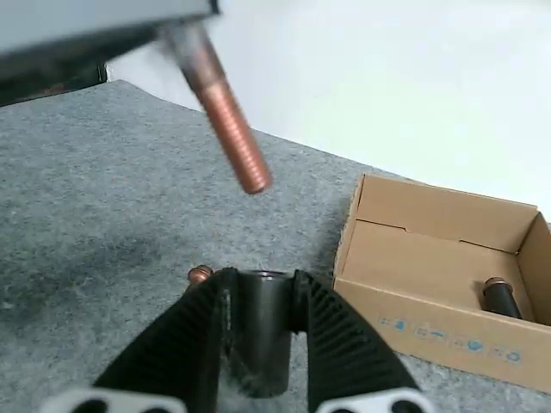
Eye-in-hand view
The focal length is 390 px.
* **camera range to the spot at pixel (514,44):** 360 mm
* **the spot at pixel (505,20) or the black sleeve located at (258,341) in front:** the black sleeve located at (258,341)
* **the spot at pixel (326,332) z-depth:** 95 mm
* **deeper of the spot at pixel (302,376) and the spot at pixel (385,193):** the spot at pixel (385,193)
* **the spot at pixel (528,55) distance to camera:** 358 mm
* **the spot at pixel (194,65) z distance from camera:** 98 mm
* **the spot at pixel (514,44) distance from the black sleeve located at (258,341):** 383 mm
